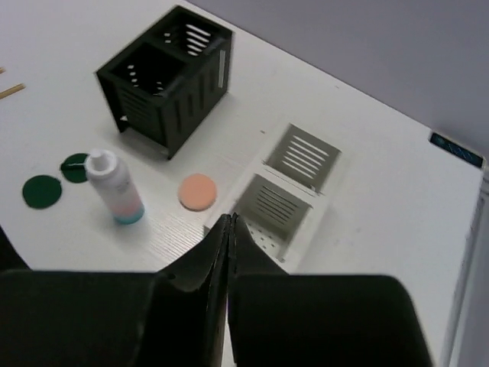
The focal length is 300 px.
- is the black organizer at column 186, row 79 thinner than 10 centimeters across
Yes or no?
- no
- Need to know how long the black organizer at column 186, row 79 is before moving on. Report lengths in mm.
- close to 230 millimeters
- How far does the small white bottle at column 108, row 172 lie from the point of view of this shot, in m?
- Approximately 0.324 meters.
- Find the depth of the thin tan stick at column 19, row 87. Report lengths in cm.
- It's 52.2 centimeters away.
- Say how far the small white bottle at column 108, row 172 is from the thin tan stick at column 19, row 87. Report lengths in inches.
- roughly 14.0 inches
